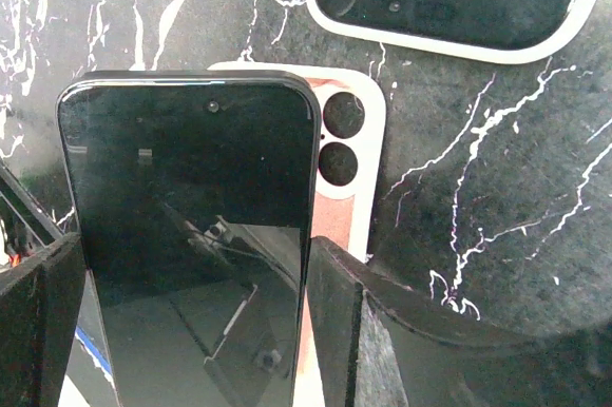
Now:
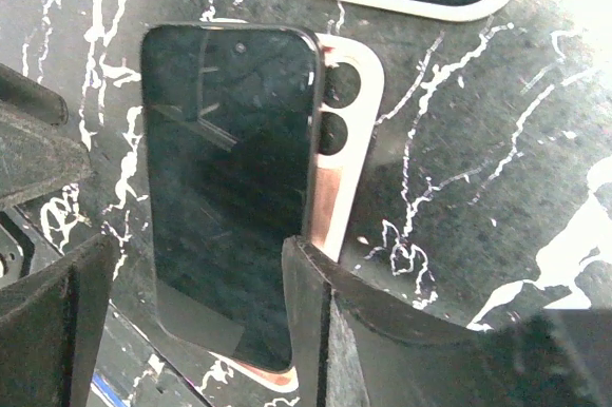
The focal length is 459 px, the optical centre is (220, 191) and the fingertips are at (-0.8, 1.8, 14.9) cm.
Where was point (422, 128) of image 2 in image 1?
[472, 175]
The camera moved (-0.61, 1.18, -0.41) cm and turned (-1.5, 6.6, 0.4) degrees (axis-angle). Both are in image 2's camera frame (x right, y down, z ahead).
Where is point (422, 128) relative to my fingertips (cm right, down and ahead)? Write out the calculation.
In image 1: (472, 175)
Lens distortion: small
Corrected for the turn = (472, 175) rotated by (1.5, -6.6, -0.4) degrees = (407, 163)
Disparity in y = 163 − 128 = 35 px
Pixels from centre = 163 − 191 = -28 px
Depth = (focal length × move down − pixels from centre × move ahead) / disparity = (459 × 1.18 − (-28) × (-0.41)) / 35 = (541.62 − 11.48) / 35 = 530.14 / 35 = 15.1 cm
Right of the camera = (x − centre x) × depth / focal length = (422 − 220) × 15.1 / 459 = 6.6 cm
Down from the camera = (y − centre y) × depth / focal length = (128 − 191) × 15.1 / 459 = -2.1 cm
From the fingertips = (right, down, depth) − fingertips = (6.6, -2.1, 15.1) − (-0.8, 1.8, 14.9) = (7.4, -3.9, 0.2) cm
If I closed now, would that point be between the fingertips? no
